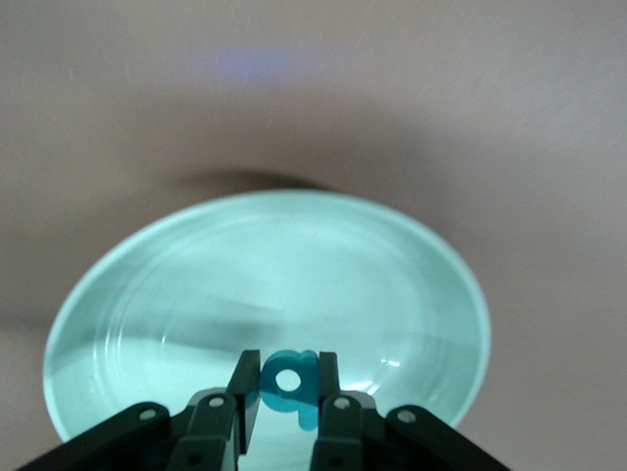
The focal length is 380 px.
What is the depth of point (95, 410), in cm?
17.7
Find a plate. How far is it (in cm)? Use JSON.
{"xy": [275, 270], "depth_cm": 17.0}
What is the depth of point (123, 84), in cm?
13.3
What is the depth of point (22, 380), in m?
0.18
